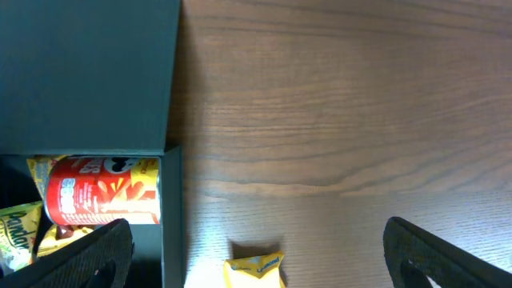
Which way is the can from the gripper, left or right?

left

Which gripper-frame move puts the fingers right at the yellow Apollo cake packet located at <251, 272>, in centimeters?

left 0.3 cm / down 18.7 cm / forward 13.6 cm

Advance the TCP 19 cm along its approach direction: would it remain short of the can? Write 1 for yes and 0 for no.

0

